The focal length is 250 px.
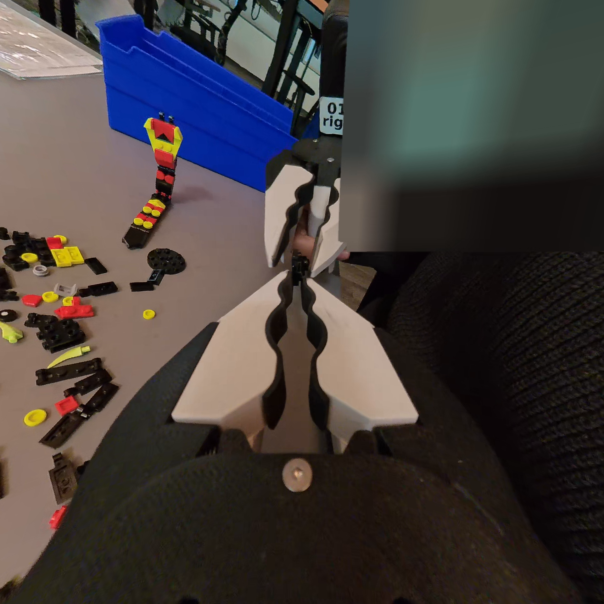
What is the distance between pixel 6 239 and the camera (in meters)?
0.182

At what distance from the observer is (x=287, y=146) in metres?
0.387

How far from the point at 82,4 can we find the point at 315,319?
3637mm

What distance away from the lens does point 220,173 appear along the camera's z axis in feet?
1.339

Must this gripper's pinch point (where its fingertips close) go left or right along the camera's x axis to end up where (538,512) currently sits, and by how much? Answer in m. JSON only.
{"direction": "right", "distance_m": 0.107}

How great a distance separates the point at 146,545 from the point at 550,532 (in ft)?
0.528

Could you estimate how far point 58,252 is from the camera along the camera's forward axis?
0.191 metres

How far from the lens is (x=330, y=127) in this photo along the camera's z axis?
8.77 inches

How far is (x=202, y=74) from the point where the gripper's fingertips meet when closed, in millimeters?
525

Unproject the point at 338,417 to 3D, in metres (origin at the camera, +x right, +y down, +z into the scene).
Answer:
(0.010, 0.032, 0.070)

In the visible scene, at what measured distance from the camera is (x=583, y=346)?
11.8cm

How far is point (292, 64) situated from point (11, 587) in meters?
2.825

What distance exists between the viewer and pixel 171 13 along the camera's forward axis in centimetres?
325.8

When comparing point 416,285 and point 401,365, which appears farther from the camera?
point 416,285

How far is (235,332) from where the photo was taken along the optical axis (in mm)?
92

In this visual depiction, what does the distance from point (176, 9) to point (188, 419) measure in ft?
16.702

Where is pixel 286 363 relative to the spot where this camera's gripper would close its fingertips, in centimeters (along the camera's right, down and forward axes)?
(-1.4, 7.1, 8.2)

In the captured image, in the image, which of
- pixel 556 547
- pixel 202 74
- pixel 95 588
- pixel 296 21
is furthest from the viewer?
pixel 296 21

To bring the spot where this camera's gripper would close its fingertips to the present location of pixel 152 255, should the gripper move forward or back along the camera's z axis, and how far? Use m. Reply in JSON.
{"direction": "forward", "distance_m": 0.081}

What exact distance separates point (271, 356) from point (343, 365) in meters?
0.023

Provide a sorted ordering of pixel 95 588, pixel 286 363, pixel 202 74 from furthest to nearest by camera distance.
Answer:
pixel 202 74, pixel 286 363, pixel 95 588

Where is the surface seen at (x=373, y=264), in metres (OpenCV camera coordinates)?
(0.105, -0.055, 0.371)

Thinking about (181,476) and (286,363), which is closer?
(181,476)

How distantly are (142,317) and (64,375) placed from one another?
0.193 ft

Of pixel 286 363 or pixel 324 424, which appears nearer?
pixel 324 424

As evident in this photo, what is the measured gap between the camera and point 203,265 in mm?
262

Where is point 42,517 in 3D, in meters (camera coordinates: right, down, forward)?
(-0.116, 0.097, 0.113)
